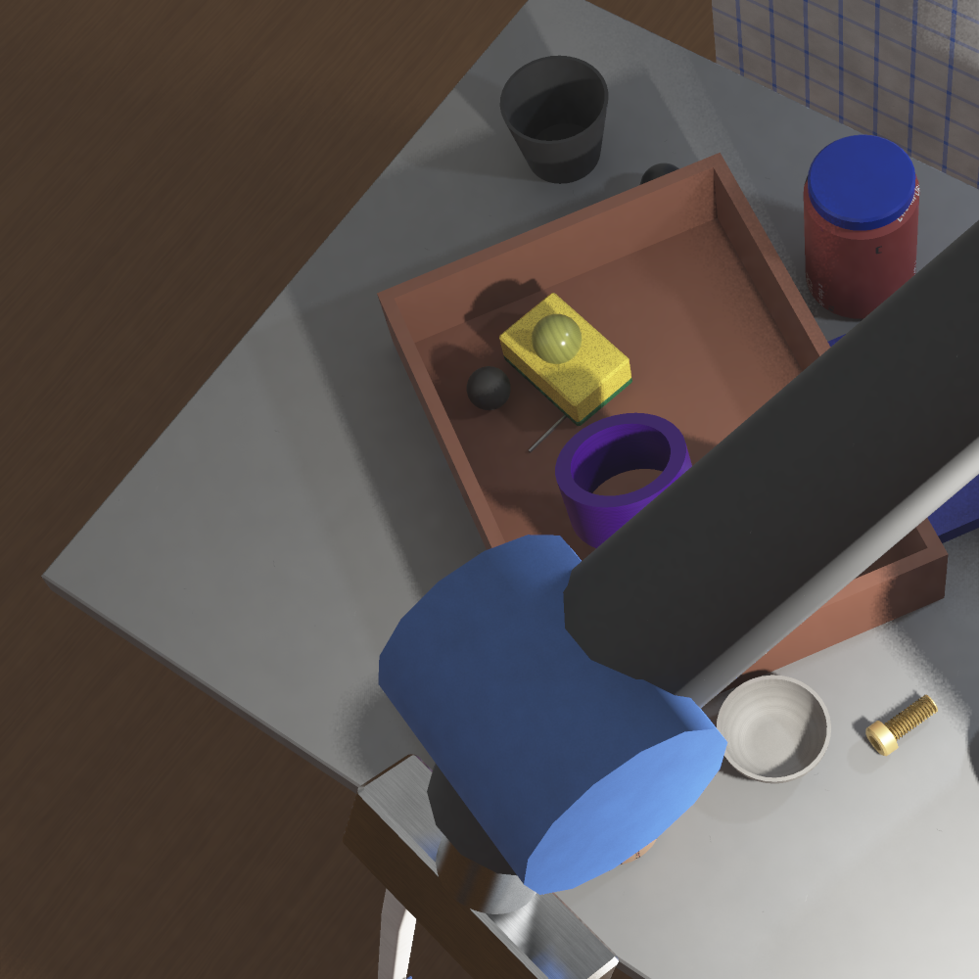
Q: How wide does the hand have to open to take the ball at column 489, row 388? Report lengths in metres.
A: 0.03
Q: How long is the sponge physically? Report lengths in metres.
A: 0.10
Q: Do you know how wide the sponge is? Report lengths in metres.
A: 0.07
